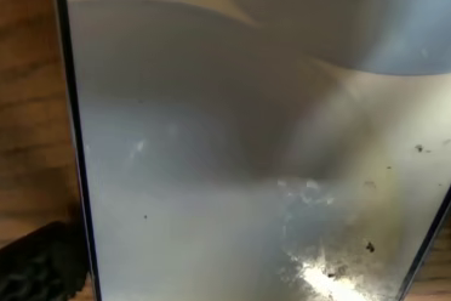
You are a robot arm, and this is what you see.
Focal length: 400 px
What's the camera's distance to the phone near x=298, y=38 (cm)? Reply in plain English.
6.8 centimeters.
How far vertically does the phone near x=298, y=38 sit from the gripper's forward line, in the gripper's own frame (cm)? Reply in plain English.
Estimate: 5.3 centimeters up.
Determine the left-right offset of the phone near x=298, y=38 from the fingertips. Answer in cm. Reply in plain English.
Roughly 0.8 centimeters right.
